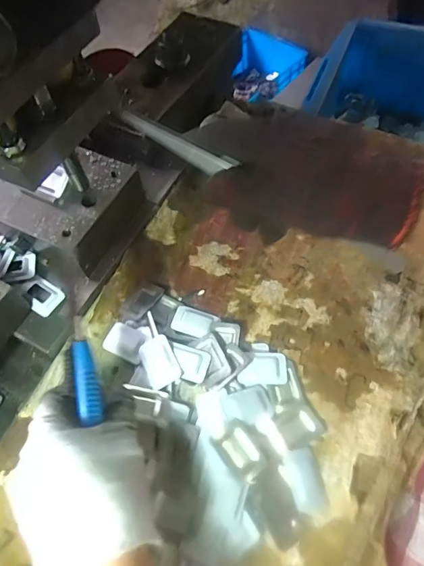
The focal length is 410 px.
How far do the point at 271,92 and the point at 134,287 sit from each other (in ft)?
4.11

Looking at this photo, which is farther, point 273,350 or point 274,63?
point 274,63

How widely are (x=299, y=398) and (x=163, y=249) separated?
18.6cm

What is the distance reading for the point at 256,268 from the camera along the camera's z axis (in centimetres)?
38.7

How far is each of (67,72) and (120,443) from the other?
243 mm

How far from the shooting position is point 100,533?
21.4 centimetres

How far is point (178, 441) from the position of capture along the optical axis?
0.996 ft

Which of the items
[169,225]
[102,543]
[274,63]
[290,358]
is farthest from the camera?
[274,63]

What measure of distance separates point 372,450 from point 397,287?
0.15 meters

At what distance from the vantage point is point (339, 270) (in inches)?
15.15

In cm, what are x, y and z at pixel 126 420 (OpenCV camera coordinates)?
(-5.9, 9.4, 28.2)

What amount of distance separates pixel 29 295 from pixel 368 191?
0.28 m

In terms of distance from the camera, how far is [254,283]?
1.248 feet

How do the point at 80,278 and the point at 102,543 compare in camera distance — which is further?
the point at 80,278

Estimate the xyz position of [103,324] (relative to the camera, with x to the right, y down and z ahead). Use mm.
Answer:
(-94, 36, 357)

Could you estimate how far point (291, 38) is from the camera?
1569mm

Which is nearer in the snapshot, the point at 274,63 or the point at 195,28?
the point at 195,28

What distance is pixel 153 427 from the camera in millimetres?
301

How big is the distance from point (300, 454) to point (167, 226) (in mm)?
237

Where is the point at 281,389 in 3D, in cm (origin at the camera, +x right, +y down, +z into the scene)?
(5.5, 8.5, 32.8)

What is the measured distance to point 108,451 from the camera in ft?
0.81

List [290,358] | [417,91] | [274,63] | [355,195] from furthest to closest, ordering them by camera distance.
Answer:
1. [274,63]
2. [417,91]
3. [290,358]
4. [355,195]

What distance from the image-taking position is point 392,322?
0.36 meters
